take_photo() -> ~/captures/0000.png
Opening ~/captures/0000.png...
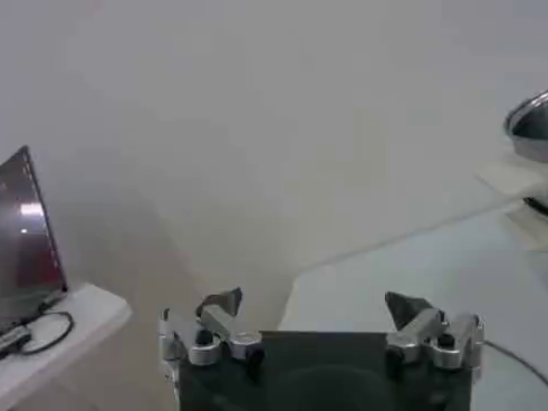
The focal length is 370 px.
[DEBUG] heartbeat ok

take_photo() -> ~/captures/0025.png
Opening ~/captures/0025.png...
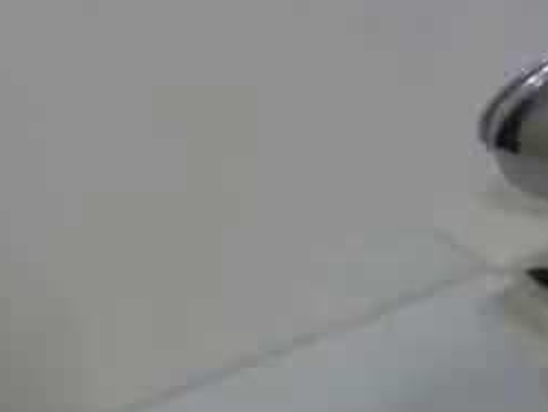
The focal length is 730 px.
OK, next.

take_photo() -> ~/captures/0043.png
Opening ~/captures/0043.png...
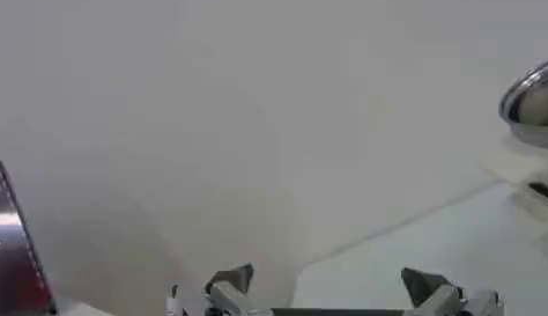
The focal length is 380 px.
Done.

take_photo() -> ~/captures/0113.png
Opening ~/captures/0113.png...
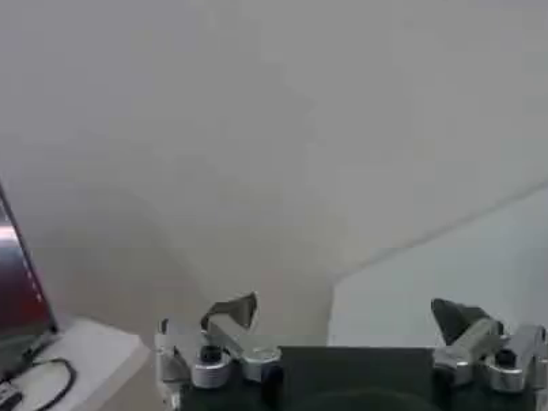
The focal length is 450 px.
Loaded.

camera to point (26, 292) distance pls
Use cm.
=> approx. 67.6 cm
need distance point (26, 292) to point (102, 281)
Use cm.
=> approx. 24.5 cm
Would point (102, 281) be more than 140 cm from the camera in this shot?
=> no
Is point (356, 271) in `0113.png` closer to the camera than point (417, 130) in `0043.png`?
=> no
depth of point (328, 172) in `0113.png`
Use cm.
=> approx. 72.9 cm
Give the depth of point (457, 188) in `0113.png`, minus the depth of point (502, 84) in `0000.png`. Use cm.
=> 10.3 cm
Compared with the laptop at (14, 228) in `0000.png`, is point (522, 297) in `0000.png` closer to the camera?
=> yes
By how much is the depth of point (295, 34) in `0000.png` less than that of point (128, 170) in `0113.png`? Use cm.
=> 17.0 cm
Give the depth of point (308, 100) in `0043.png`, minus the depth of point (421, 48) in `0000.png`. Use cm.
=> 9.6 cm
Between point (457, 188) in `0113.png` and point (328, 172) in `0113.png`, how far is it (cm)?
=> approx. 20.9 cm
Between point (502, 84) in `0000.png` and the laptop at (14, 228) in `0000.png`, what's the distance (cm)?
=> approx. 93.4 cm
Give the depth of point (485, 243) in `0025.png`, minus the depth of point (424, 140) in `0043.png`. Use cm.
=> -29.4 cm
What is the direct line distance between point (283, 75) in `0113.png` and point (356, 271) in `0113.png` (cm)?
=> approx. 35.7 cm
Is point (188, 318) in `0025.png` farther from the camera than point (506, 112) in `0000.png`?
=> yes
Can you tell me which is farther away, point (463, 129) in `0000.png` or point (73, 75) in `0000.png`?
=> point (73, 75) in `0000.png`
